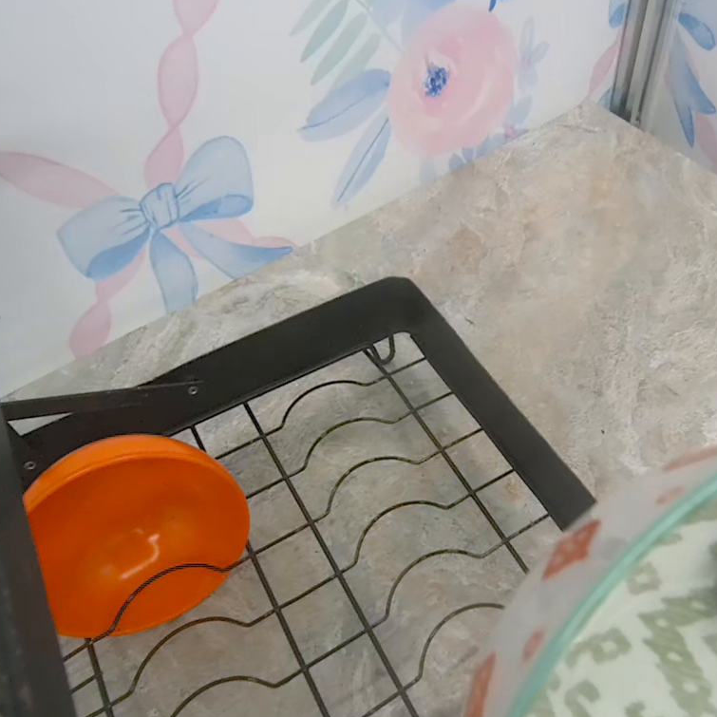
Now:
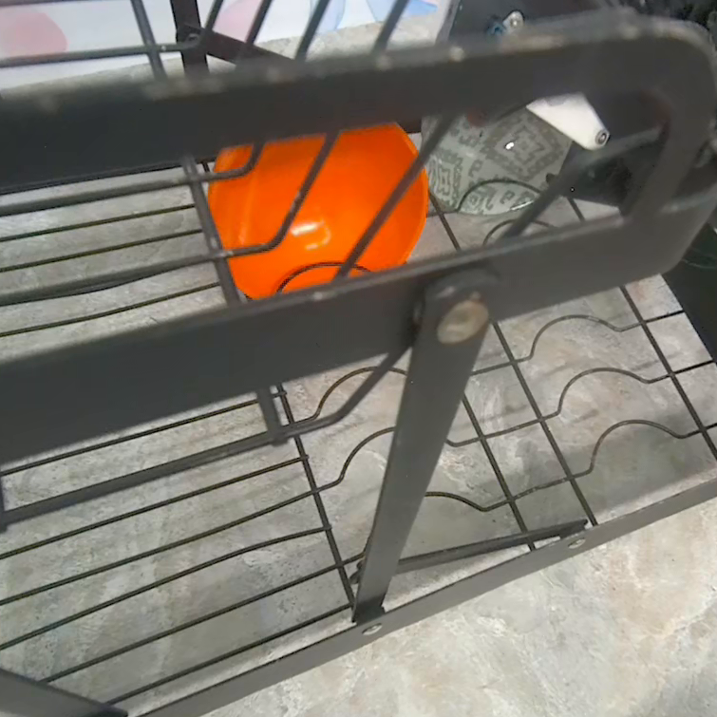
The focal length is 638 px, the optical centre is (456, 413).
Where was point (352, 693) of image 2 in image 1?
out of view
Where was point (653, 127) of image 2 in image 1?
moved
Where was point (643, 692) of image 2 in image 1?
out of view
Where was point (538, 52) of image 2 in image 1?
moved
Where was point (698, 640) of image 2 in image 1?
out of view
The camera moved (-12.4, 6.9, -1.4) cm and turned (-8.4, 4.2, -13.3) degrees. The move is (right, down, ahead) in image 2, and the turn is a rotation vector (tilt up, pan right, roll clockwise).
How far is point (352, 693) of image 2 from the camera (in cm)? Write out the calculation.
In image 1: out of view, so can't triangulate
Depth by eye ≈ 29.2 cm
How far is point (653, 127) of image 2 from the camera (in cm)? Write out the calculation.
In image 1: it moved, so can't triangulate
Depth by eye ≈ 8.5 cm
